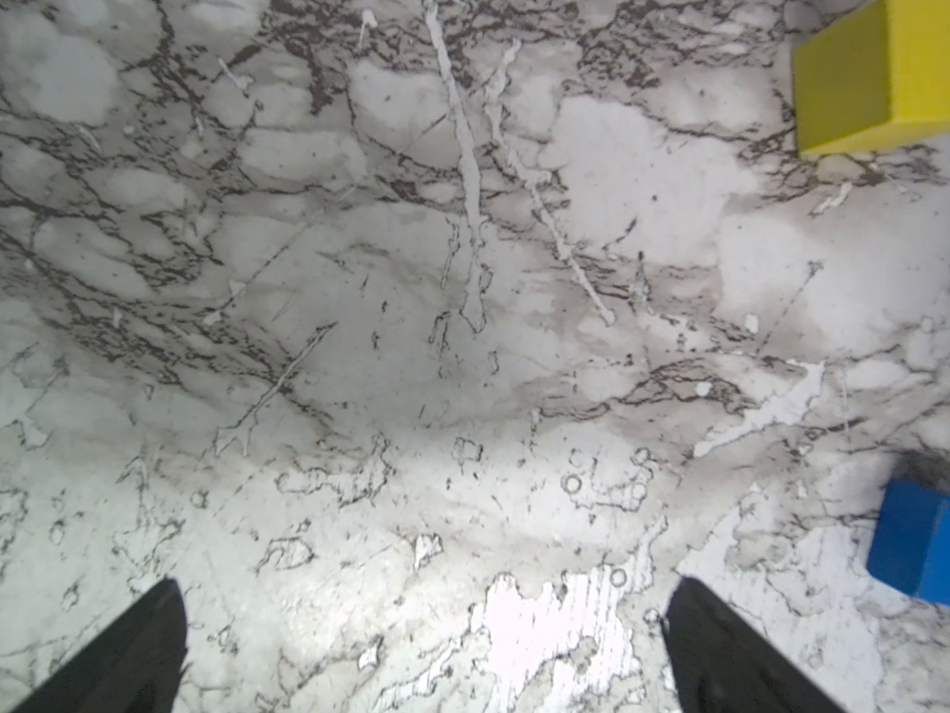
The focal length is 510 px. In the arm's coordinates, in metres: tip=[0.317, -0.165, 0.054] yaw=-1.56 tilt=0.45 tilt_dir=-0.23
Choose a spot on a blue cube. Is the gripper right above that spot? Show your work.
Blue cube: at (944, 543)
Spot straight below the gripper: (396, 505)
Error right in the picture: about 0.156 m
Error up in the picture: about -0.012 m
Picture right, in the arm's axes = (cos(yaw), sin(yaw)) = (cos(-1.56), sin(-1.56)) = (0.011, -1.000)
Picture up, in the arm's axes = (-sin(yaw), cos(yaw)) = (1.000, 0.011)
Move = error right * picture right + error up * picture up = 0.156 * (0.011, -1.000) + (-0.012) * (1.000, 0.011) = (-0.010, -0.156) m
New position = tip + move = (0.317, -0.165) + (-0.010, -0.156) = (0.307, -0.321) m
Distance to move = sqrt((-0.010)^2 + (-0.156)^2) = 0.156 m
Lined up (within 0.02 m)? 0.156 >= 0.02, so no
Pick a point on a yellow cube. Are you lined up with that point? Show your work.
Yellow cube: at (898, 73)
Spot straight below the gripper: (396, 505)
Error right in the picture: about 0.120 m
Error up in the picture: about 0.106 m
Picture right, in the arm's axes = (cos(yaw), sin(yaw)) = (cos(-1.56), sin(-1.56)) = (0.011, -1.000)
Picture up, in the arm's axes = (-sin(yaw), cos(yaw)) = (1.000, 0.011)
Move = error right * picture right + error up * picture up = 0.120 * (0.011, -1.000) + 0.106 * (1.000, 0.011) = (0.107, -0.119) m
New position = tip + move = (0.317, -0.165) + (0.107, -0.119) = (0.424, -0.284) m
Distance to move = sqrt(0.107^2 + (-0.119)^2) = 0.160 m
Lined up (within 0.02 m)? 0.160 >= 0.02, so no
